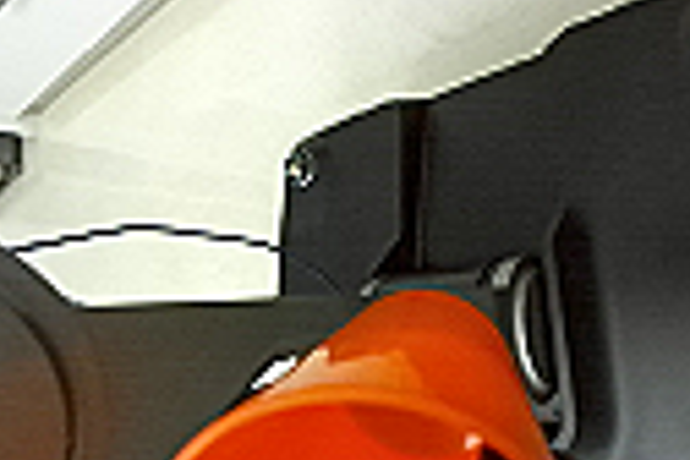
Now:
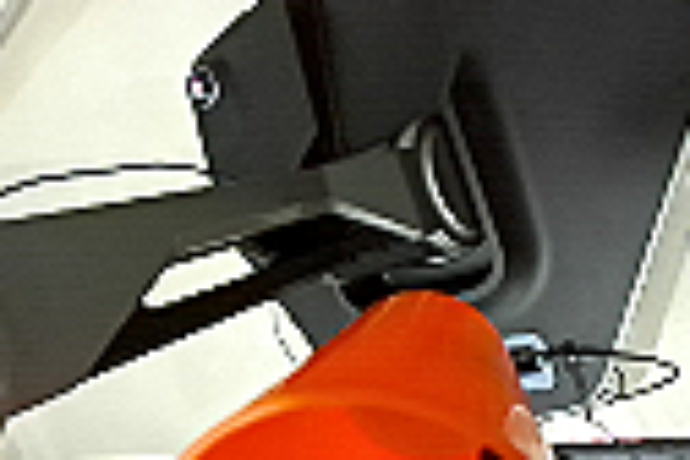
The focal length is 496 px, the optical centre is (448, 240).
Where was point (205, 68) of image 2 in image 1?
[307, 152]
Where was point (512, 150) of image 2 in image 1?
[604, 311]
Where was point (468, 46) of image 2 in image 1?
[577, 199]
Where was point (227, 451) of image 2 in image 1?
on the gripper
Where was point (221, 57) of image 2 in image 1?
[326, 148]
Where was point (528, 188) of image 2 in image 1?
[615, 355]
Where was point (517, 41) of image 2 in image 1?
[630, 205]
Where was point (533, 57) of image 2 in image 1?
[645, 225]
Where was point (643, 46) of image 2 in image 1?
out of view
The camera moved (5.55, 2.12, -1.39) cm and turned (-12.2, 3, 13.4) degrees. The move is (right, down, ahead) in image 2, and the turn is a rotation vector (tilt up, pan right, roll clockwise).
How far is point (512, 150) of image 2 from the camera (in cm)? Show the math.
In image 1: (604, 311)
Lens distortion: small
Corrected for the turn = (604, 311) rotated by (12.2, -3, -13.4) degrees = (576, 171)
Parallax in x = 576 - 512 = 64 px
Pixels from centre = 576 - 448 = 128 px
Depth = (focal length · move right - pixels from centre · move ahead) / parallax = (496 · 5.55 - 128 · (-1.39)) / 64 = (2752.8 - (-177.92)) / 64 = 2930.72 / 64 = 45.8 cm
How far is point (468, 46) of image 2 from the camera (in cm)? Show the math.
In image 1: (577, 199)
Lens distortion: small
Corrected for the turn = (577, 199) rotated by (12.2, -3, -13.4) degrees = (529, 64)
Parallax in x = 529 - 468 = 61 px
Pixels from centre = 529 - 448 = 81 px
Depth = (focal length · move right - pixels from centre · move ahead) / parallax = (496 · 5.55 - 81 · (-1.39)) / 61 = (2752.8 - (-112.59)) / 61 = 2865.39 / 61 = 47.0 cm
